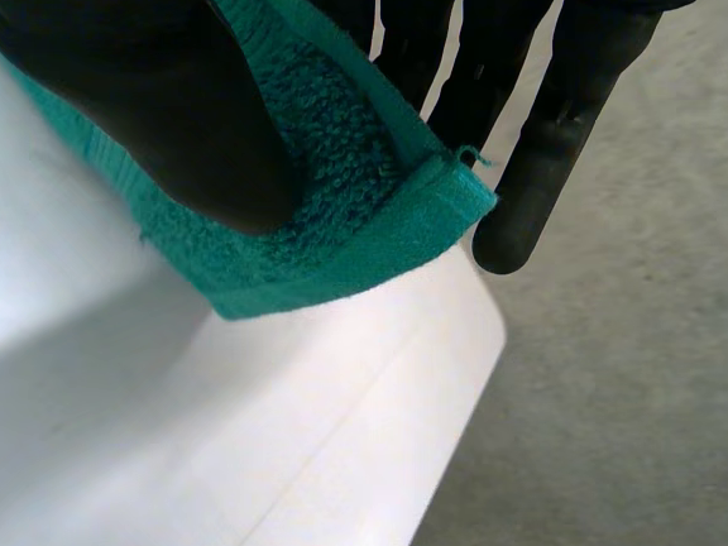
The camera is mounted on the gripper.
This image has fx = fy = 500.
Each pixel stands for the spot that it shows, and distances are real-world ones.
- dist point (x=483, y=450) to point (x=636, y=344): 34.2 centimeters
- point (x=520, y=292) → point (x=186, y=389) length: 55.2 centimeters
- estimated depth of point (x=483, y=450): 91.3 centimeters
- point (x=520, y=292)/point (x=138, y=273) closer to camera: point (x=138, y=273)
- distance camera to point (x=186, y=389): 34.7 centimeters
